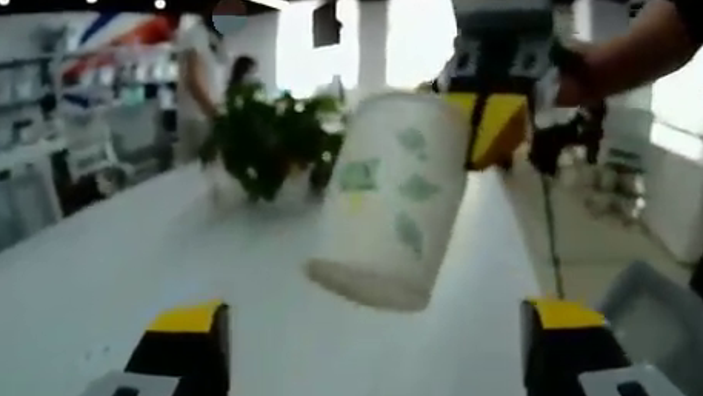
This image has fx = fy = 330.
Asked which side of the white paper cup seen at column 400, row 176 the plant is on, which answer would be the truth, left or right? left
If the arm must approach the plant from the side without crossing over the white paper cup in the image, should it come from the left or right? left
